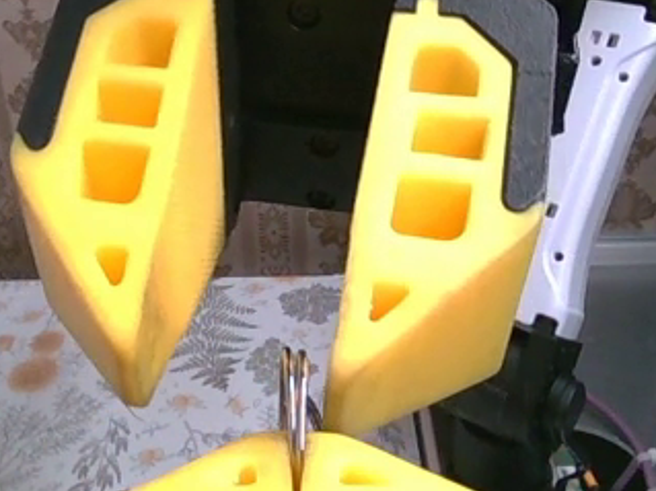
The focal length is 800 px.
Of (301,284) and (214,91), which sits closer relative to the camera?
(214,91)

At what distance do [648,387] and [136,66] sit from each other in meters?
0.60

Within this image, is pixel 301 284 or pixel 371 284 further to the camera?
pixel 301 284

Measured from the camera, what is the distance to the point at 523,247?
0.11 metres

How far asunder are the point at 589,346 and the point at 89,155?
63.3cm

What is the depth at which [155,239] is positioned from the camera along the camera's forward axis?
0.355ft

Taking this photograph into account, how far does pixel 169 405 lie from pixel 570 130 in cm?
36.6

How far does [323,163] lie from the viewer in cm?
17.3

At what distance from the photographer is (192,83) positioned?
121 mm

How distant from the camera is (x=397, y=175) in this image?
0.11 metres

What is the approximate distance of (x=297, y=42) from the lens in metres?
0.16

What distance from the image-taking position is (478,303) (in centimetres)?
11.1

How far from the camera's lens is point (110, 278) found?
11.1cm

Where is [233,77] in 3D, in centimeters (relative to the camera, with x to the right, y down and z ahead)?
(-1.9, -3.3, 15.6)

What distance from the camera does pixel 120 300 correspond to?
10.4 centimetres

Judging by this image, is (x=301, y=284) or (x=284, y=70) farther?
(x=301, y=284)

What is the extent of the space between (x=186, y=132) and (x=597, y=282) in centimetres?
70.3

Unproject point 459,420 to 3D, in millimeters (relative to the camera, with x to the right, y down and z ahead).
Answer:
(81, 107, 511)

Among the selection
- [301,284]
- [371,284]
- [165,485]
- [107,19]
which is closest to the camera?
[165,485]

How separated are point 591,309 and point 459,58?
2.120 feet

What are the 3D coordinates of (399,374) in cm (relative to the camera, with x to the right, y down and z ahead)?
(0.9, 1.7, 10.8)

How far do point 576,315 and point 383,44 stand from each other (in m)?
0.35

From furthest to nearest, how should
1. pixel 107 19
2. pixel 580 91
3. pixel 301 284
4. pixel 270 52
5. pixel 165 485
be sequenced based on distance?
pixel 301 284 > pixel 580 91 > pixel 270 52 > pixel 107 19 > pixel 165 485
